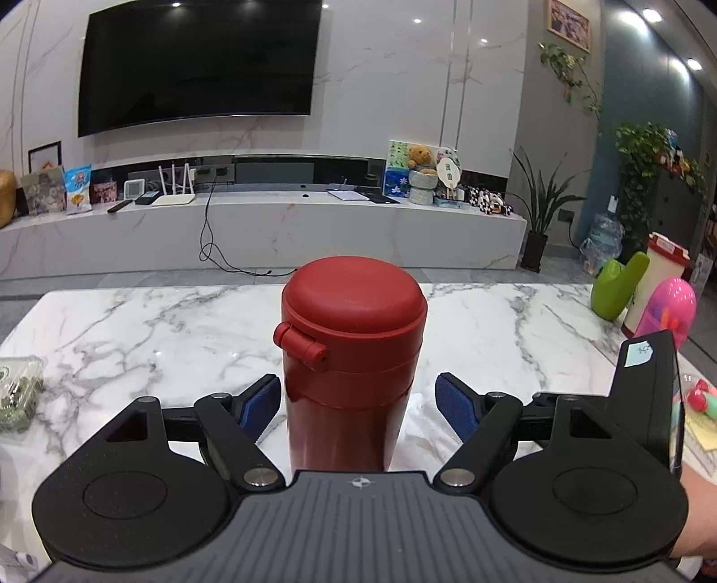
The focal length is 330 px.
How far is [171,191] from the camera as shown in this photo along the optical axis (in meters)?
1.409

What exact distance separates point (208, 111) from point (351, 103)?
69.6 cm

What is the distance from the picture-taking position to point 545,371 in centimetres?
38.2

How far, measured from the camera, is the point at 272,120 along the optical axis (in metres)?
1.425

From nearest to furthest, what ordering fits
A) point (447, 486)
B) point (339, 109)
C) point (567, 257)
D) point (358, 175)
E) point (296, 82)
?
point (447, 486)
point (296, 82)
point (339, 109)
point (358, 175)
point (567, 257)

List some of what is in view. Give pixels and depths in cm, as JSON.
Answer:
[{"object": "marble table", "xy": [148, 323], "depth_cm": 38.7}, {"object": "red container", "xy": [352, 359], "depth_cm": 11.2}]

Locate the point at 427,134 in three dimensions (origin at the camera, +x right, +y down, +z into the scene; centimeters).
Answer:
(36.0, -88.7, 161.2)

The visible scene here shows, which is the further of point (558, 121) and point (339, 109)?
point (558, 121)

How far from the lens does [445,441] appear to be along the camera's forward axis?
28.2 centimetres

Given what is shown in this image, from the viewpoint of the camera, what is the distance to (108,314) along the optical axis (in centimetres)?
38.8

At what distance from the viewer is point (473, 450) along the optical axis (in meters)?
0.070

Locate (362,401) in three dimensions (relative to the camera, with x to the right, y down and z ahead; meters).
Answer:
(0.001, 0.037, 0.120)

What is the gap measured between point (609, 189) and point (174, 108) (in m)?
2.890

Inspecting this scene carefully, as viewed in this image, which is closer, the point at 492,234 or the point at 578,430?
the point at 578,430

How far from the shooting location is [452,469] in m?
0.064

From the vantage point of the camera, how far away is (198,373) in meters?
0.324

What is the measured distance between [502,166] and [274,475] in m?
2.102

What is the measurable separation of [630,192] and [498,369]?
259.2cm
